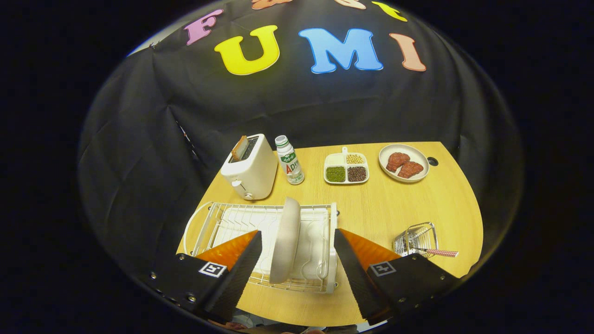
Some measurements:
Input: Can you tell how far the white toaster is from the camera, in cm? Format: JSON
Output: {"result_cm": 42.1}
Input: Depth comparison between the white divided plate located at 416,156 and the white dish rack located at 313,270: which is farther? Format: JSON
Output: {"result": "white divided plate"}
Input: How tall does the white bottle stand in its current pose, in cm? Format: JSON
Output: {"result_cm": 19.1}
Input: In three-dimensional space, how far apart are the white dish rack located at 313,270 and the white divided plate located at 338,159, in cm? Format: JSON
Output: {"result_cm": 43.7}
